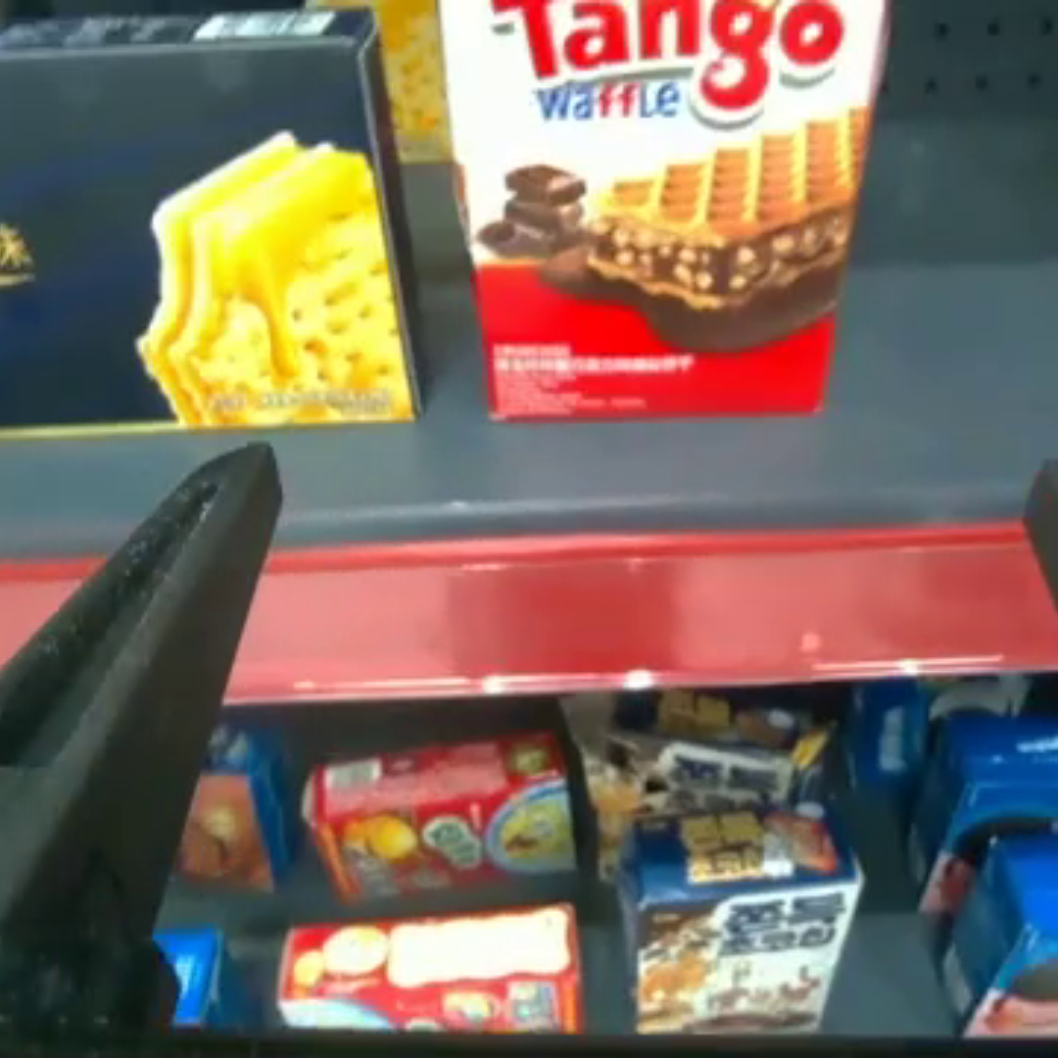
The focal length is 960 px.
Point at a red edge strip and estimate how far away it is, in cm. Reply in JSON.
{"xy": [533, 615], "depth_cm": 26.1}
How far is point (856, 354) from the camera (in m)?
0.31
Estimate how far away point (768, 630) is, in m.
0.26
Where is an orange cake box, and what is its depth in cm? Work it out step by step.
Pixel: (436, 818)
Edges: (316, 834), (566, 798)
Span in the image = √((566 - 316)² + (834 - 798)²) = 253 px
Physical span ≈ 15.4 cm
Depth = focal length · physical span / span in the image = 960 · 15.4 / 253 = 58.4 cm
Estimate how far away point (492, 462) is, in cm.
27.0
